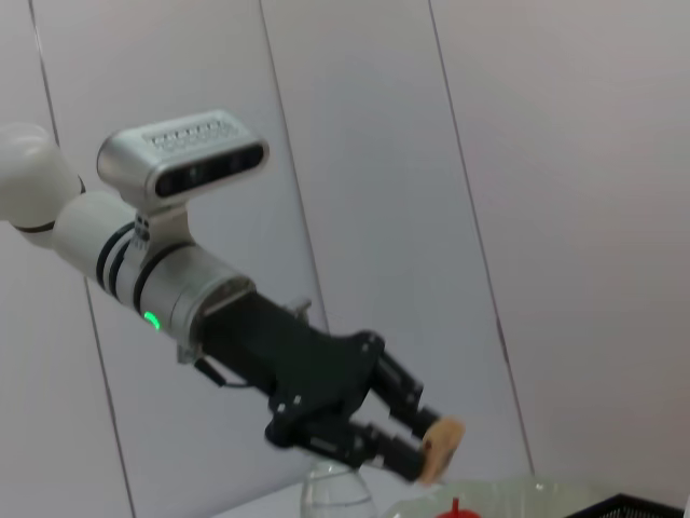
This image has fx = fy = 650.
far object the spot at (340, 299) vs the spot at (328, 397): The spot at (340, 299)
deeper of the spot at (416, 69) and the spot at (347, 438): The spot at (416, 69)
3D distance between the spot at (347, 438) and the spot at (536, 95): 16 in
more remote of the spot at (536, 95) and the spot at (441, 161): The spot at (441, 161)
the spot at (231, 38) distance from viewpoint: 40 in
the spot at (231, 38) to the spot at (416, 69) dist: 16 in
